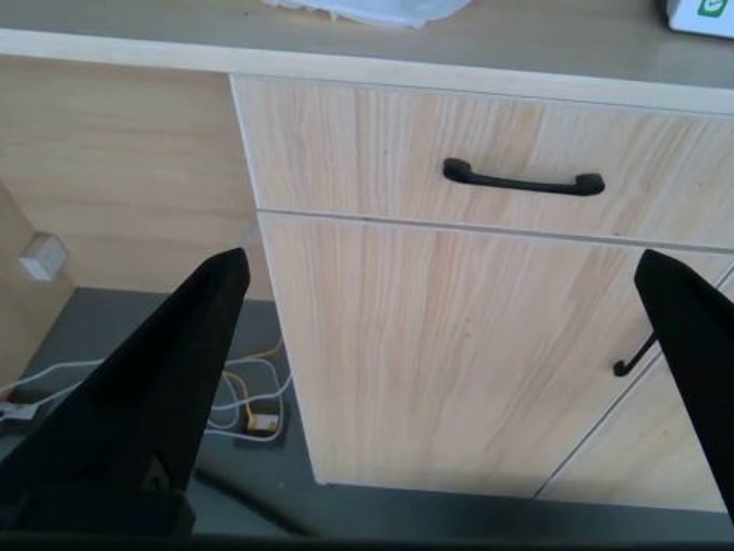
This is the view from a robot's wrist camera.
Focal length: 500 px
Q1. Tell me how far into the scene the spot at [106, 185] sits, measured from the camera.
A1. 110.2 centimeters

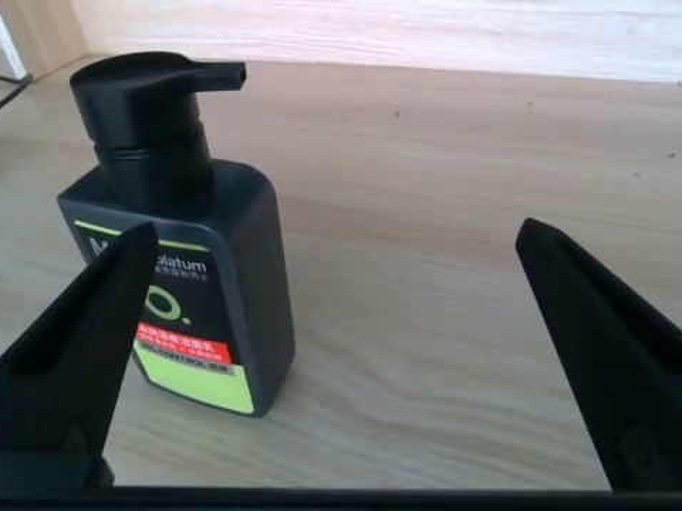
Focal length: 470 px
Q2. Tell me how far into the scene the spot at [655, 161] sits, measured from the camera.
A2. 33.6 centimeters

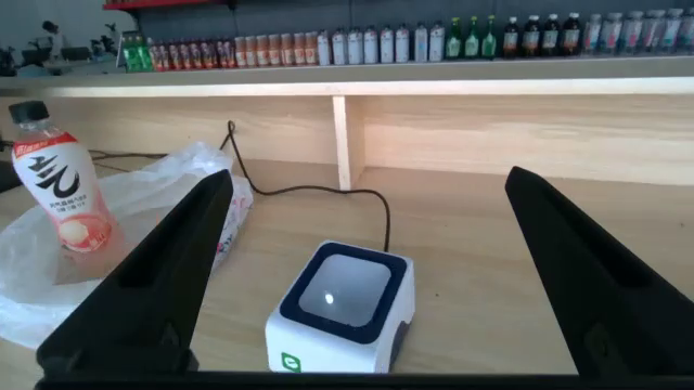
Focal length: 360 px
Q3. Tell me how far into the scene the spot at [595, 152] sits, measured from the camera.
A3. 53.4 centimeters

